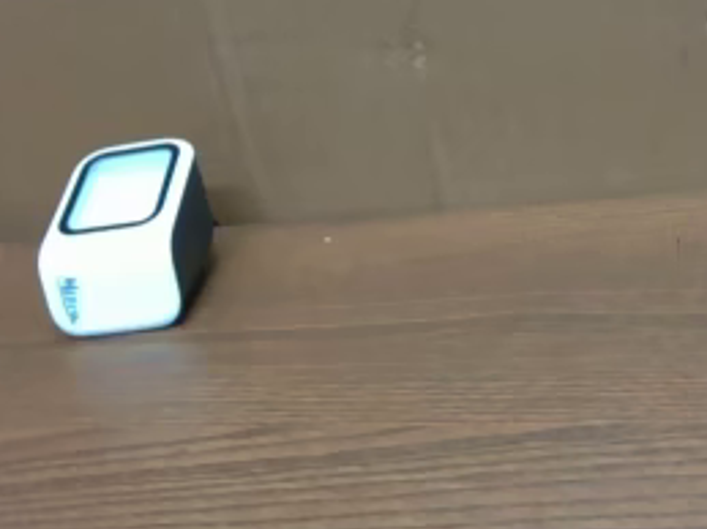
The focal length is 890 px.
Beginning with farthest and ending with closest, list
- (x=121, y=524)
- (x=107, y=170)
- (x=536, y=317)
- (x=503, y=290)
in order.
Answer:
(x=107, y=170), (x=503, y=290), (x=536, y=317), (x=121, y=524)

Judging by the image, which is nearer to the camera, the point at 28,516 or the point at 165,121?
the point at 28,516

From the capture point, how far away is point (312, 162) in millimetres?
681

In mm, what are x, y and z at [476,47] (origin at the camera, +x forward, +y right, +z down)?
(601, 85, -149)

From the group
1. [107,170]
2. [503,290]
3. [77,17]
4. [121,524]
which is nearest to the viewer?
[121,524]

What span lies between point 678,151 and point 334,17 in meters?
0.256

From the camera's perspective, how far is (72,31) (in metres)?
0.688

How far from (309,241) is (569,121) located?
207 mm

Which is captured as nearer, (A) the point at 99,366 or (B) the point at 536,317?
(B) the point at 536,317

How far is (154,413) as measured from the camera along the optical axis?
1.613 ft

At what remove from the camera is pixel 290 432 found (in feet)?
1.468

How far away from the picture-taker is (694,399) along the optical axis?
39.9 cm

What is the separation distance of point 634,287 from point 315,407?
0.638ft

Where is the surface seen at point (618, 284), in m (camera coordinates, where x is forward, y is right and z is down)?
(0.507, 0.155, 0.012)

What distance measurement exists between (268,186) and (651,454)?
40.8 centimetres

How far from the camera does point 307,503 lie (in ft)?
1.296

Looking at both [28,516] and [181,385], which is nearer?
[28,516]

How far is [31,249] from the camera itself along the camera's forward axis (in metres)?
0.765

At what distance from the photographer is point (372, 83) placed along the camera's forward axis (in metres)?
0.636

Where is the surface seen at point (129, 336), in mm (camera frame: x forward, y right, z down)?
(581, -142, 46)

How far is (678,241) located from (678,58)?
0.406ft

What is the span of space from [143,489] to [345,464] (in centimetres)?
9.8

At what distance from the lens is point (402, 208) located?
2.222 ft
